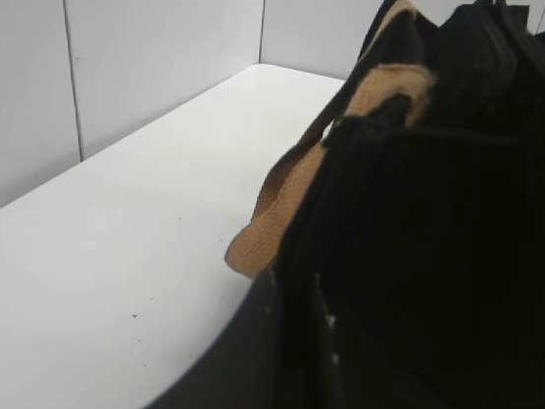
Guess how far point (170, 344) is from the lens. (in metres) It's about 0.29m away.
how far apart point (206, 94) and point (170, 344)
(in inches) The distance is about 17in.
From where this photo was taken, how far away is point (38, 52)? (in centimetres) Roughly 40cm from the viewpoint.
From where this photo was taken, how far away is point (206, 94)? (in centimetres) About 66cm from the camera.
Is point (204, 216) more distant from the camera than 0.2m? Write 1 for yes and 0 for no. 1
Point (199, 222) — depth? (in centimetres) It's about 40cm away.
